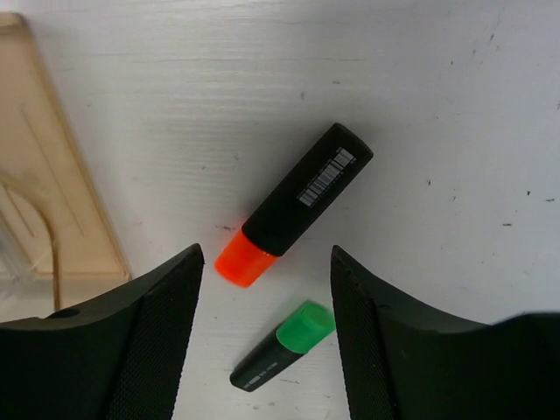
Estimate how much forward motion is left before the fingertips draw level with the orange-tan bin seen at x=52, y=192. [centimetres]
4.7 cm

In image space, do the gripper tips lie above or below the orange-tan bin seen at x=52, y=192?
Below

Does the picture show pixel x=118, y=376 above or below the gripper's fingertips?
Below

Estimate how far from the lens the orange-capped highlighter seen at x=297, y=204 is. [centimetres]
16.6 cm

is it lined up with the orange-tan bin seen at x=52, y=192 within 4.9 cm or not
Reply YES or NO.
NO

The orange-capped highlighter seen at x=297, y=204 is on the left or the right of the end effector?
Right

